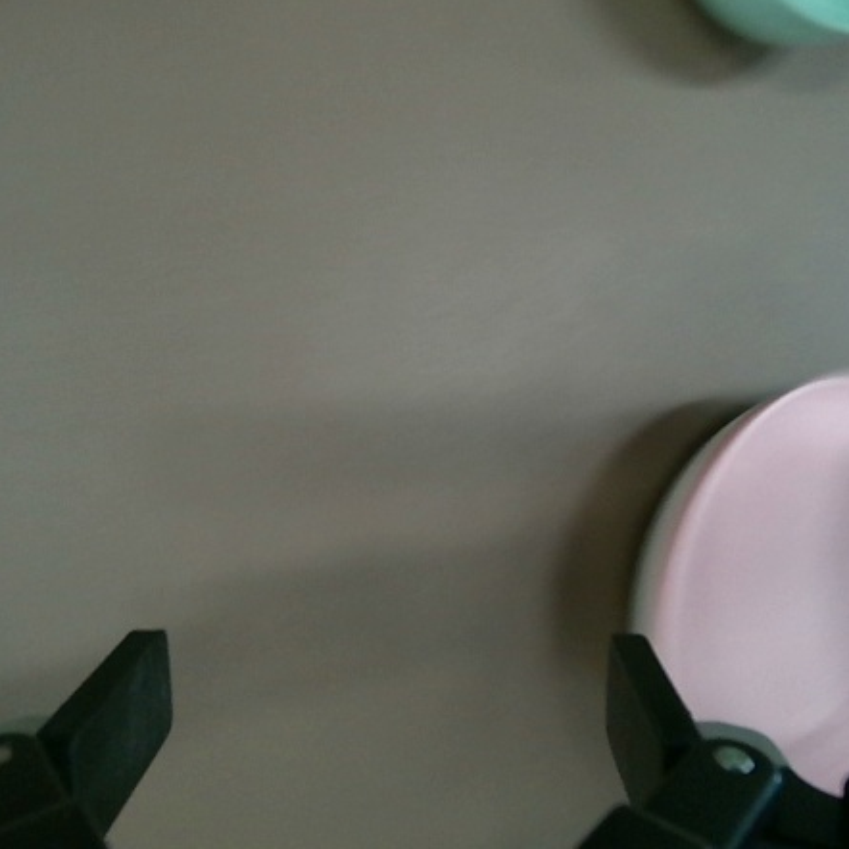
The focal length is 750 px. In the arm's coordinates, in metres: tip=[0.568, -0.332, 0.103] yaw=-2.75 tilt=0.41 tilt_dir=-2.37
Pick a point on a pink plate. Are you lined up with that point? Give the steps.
Pink plate: at (815, 590)
Going straight down, the gripper lands at: (289, 587)
Offset right in the image ~ 0.251 m
Offset up in the image ~ -0.023 m
Image right, in the arm's axes = (cos(yaw), sin(yaw)) = (cos(-2.75), sin(-2.75)) = (-0.924, -0.382)
Image up, in the arm's axes = (-sin(yaw), cos(yaw)) = (0.382, -0.924)
Move = offset right * image right + offset up * image up = 0.251 * (-0.924, -0.382) + (-0.023) * (0.382, -0.924) = (-0.241, -0.075) m
Target = tip + move = (0.568, -0.332) + (-0.241, -0.075) = (0.327, -0.407) m
Length of the move = sqrt((-0.241)**2 + (-0.075)**2) = 0.252 m
Lined up (within 0.02 m)? 0.252 >= 0.02, so no
